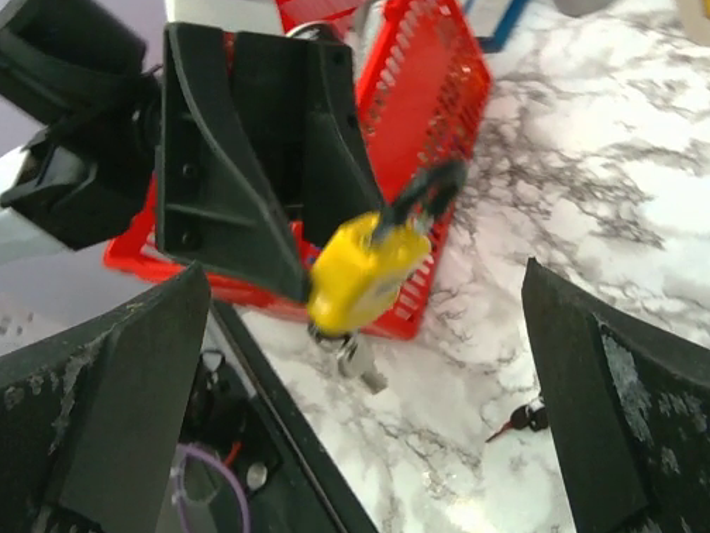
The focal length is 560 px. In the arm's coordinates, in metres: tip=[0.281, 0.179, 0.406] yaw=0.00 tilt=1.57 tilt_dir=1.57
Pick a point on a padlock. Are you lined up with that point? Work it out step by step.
Padlock: pixel (359, 272)
Spot straight below the gripper: (670, 518)
Error right in the image: about -0.021 m
Error up in the image: about 0.024 m
Image right, in the arm's axes = (cos(yaw), sin(yaw)) = (cos(0.00), sin(0.00)) = (1.000, 0.000)
Image up, in the arm's axes = (-sin(yaw), cos(yaw)) = (0.000, 1.000)
Move = error right * image right + error up * image up = -0.021 * (1.000, 0.000) + 0.024 * (0.000, 1.000) = (-0.021, 0.024) m
Target = tip + move = (0.281, 0.179) + (-0.021, 0.024) = (0.260, 0.203) m
Distance to move = sqrt((-0.021)^2 + 0.024^2) = 0.032 m
Lined up (within 0.02 m)? 0.032 >= 0.02, so no
